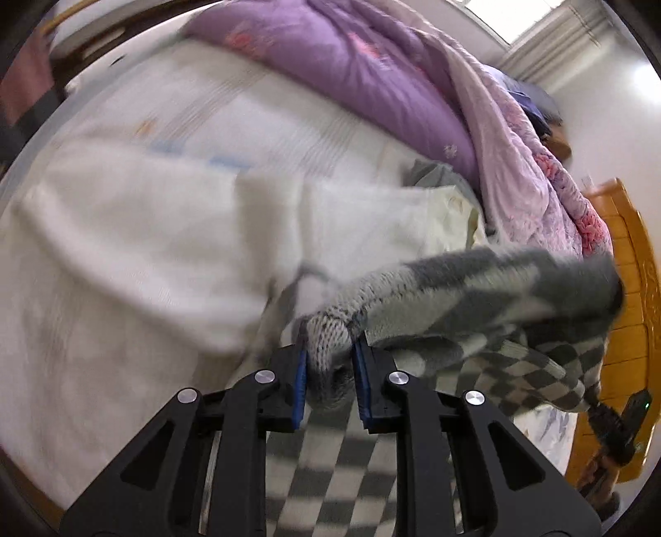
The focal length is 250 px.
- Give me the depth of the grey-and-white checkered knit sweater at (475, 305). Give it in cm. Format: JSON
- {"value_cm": 12.5}
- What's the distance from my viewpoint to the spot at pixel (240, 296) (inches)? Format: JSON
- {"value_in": 8.4}
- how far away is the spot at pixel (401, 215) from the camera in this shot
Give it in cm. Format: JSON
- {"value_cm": 32.9}
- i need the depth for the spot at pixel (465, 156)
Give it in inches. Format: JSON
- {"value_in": 18.0}
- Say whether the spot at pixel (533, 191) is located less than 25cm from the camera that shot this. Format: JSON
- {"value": false}
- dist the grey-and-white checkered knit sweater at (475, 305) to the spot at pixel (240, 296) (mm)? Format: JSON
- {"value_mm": 183}
